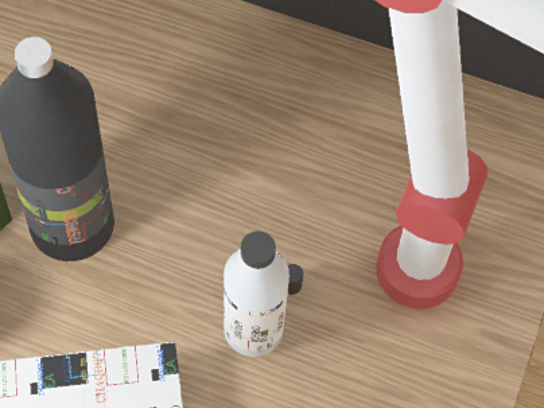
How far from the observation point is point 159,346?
1.191 meters

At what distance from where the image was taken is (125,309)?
1.266 meters

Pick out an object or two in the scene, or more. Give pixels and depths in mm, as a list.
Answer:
- bottle (255, 295): 1127 mm

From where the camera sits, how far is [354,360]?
1250 mm

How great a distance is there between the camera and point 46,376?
117.3cm

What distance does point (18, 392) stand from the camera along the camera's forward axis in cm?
116.5

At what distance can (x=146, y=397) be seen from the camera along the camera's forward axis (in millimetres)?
1167

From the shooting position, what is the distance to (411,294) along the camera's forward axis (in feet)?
4.099
